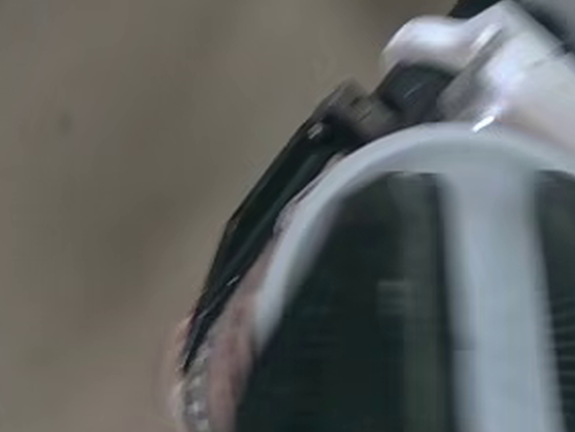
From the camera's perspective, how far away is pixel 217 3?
272 millimetres

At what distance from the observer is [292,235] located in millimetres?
94

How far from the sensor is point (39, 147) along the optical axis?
24.9cm

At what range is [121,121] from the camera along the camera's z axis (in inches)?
10.06

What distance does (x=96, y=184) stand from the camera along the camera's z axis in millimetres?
249

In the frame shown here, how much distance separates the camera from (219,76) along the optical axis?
0.265m

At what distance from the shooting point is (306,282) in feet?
0.255

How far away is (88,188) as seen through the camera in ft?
0.815

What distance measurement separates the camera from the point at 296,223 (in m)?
0.098
